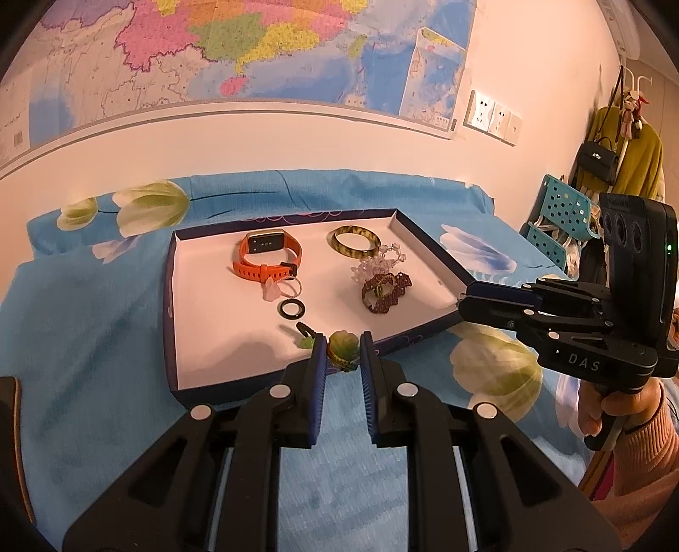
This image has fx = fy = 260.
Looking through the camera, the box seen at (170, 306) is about 17.5 cm away.
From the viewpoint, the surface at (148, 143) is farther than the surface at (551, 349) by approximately 15.1 cm.
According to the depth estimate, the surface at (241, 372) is 17.2 cm from the camera.
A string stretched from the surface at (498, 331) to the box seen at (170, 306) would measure 32.2 cm.
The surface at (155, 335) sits 17.2 cm from the camera.
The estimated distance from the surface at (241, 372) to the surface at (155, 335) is 8.4 cm.
